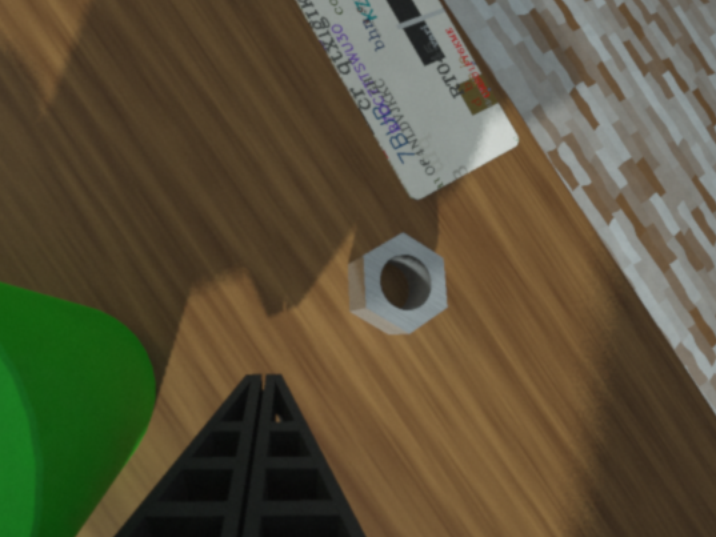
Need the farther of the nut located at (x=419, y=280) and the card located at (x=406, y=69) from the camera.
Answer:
Between the nut located at (x=419, y=280) and the card located at (x=406, y=69), the object deeper in the scene is the card.
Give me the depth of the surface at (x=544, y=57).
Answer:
From the lens, the surface at (x=544, y=57) is about 157.7 centimeters away.
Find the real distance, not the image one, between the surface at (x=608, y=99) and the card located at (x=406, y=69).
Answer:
distance from the surface at (x=608, y=99) to the card located at (x=406, y=69) is roughly 187.8 centimeters
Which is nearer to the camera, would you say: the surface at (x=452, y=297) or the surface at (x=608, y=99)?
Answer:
Of the two, the surface at (x=452, y=297) and the surface at (x=608, y=99), the one nearest the camera is the surface at (x=452, y=297).
